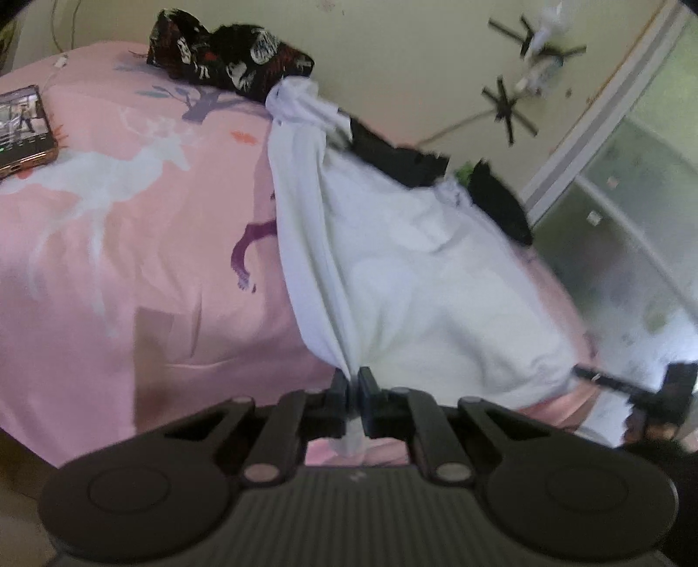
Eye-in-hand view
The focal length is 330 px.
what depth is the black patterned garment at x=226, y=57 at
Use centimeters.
37.7 cm.
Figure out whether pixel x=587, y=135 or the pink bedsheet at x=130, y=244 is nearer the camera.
The pink bedsheet at x=130, y=244.
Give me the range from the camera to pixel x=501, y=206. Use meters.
0.639 m.
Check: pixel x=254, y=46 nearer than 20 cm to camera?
Nope.
